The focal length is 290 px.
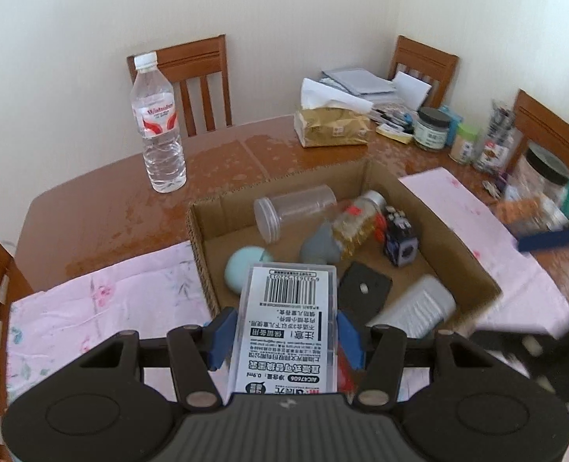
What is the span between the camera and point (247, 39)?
1014mm

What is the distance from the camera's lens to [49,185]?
0.971 metres

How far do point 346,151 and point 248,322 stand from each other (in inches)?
17.77

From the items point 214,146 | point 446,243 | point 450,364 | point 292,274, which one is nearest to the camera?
point 450,364

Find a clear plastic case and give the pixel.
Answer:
(291, 310)

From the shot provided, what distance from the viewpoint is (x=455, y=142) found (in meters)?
0.511

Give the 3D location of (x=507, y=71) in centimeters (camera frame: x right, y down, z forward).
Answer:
(87.3, -64.5, 76.9)

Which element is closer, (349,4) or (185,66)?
(185,66)

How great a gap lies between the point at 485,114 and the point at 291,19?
0.921 meters

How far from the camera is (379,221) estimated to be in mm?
317

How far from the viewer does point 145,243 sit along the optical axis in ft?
1.200

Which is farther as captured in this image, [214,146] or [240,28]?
[240,28]

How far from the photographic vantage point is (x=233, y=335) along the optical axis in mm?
131

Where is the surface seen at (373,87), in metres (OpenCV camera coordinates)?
(0.379, -0.620, 1.108)

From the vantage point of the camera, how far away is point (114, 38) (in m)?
0.763

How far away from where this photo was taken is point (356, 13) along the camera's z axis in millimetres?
1093

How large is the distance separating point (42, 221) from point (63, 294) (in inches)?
8.66

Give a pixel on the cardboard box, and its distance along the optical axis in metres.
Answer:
(448,251), 0.281 metres

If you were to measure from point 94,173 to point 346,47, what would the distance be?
1266mm
